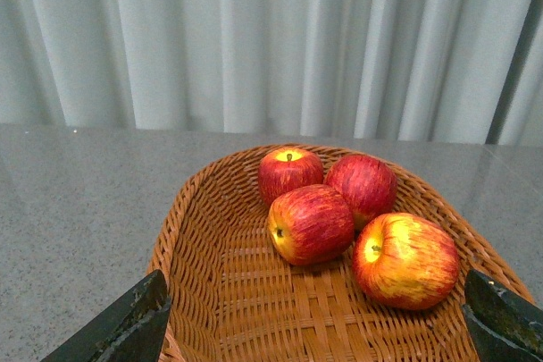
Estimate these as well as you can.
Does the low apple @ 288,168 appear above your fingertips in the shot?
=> yes
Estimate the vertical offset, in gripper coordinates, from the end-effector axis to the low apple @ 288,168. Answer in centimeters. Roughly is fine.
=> down: 8cm
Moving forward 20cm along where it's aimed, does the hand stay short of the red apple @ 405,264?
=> no
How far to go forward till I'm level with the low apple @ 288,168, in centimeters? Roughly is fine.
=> 23cm
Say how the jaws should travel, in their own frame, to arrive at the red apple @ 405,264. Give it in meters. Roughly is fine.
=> right: 0.07m, down: 0.09m, forward: 0.10m
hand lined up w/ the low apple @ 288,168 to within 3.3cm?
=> no
